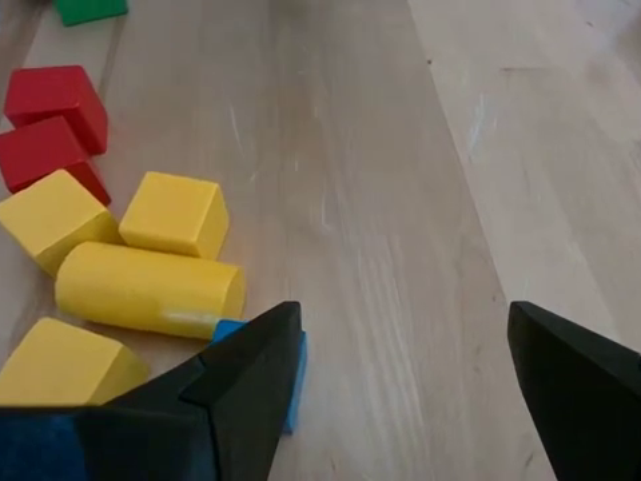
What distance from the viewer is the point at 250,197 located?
0.213m

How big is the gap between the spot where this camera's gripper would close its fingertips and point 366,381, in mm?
70

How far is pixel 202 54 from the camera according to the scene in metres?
0.269

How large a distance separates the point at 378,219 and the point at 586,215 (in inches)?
4.24

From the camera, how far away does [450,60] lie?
0.271 m

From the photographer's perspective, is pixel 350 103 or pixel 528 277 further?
pixel 350 103

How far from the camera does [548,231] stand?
20.3 cm

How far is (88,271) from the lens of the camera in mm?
163

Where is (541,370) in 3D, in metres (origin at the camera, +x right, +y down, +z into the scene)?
(0.046, 0.027, 0.085)

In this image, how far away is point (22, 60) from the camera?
10.29 inches

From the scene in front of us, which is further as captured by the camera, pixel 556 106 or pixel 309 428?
pixel 556 106

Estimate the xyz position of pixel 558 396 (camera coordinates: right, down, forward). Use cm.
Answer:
(4.6, 3.0, 7.9)

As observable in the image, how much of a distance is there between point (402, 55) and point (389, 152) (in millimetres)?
85

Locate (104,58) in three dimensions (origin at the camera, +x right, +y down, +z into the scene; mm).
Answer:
(-124, -106, 265)

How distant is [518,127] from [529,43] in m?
0.086

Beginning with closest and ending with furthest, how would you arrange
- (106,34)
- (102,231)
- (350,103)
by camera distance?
(102,231) < (350,103) < (106,34)

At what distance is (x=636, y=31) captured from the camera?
294 millimetres

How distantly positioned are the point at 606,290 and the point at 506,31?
197 millimetres

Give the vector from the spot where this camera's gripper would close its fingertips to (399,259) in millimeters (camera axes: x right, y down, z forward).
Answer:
(14, -10, 88)

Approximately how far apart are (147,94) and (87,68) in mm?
42

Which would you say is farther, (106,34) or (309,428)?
(106,34)

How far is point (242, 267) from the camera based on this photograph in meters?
0.194

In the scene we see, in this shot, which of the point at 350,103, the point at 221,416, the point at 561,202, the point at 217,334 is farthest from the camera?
the point at 350,103

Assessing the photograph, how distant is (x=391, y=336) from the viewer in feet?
0.580

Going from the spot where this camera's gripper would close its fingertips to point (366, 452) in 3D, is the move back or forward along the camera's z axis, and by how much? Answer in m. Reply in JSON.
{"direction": "forward", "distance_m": 0.047}

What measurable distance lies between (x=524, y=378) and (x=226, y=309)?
0.107 m

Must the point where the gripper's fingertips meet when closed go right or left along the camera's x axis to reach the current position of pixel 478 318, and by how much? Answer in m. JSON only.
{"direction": "right", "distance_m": 0.046}
